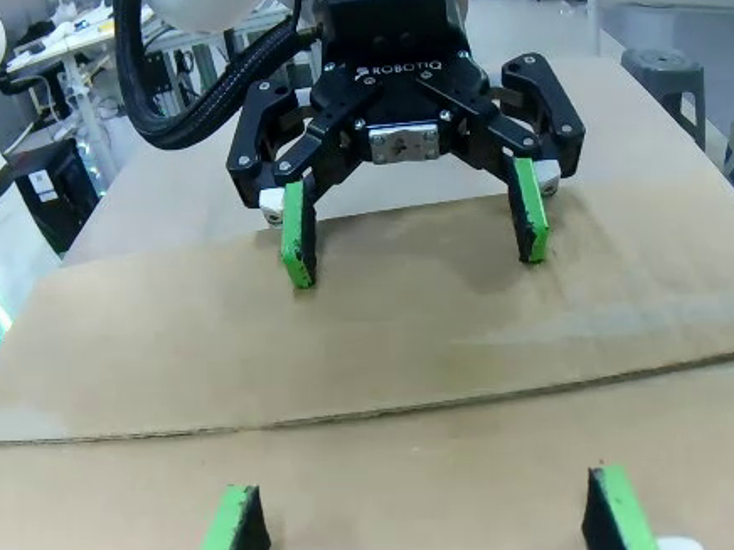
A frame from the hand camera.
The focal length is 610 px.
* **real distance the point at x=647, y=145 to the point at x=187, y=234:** 0.42 m
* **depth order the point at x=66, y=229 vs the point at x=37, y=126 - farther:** the point at x=37, y=126
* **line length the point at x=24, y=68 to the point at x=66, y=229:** 0.58 m
